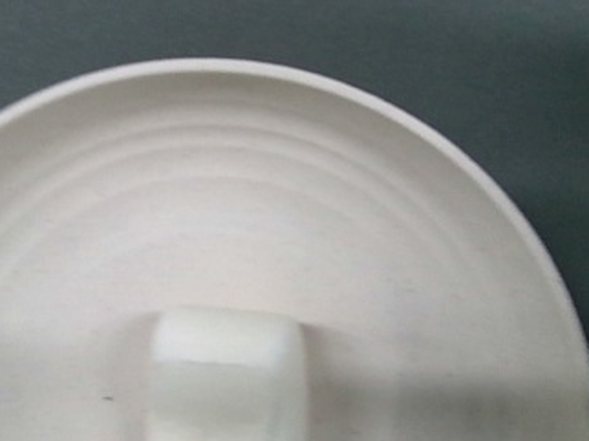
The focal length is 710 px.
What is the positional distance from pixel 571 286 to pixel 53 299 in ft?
0.476

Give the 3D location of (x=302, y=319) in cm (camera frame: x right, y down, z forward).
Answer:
(0.2, 2.7, 19.5)

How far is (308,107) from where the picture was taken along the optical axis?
17.8 cm

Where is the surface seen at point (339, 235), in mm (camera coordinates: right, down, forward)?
(12, 4, 193)

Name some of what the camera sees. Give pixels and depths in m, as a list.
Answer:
- plate (8, 277): 0.188 m
- bun (224, 436): 0.194 m

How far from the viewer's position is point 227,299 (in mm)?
194

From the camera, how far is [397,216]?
0.189 m

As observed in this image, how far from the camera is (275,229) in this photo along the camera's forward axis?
0.193 meters

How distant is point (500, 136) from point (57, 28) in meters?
0.126

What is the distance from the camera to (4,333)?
190 mm

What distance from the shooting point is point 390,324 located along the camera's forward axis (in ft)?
0.637

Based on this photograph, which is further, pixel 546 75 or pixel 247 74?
pixel 546 75

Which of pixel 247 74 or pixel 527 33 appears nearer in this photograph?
pixel 247 74

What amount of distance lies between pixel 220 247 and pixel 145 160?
3.1cm

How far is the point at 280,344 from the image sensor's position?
193 mm

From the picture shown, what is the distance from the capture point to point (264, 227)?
0.193 m

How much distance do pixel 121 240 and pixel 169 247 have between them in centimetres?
1.3
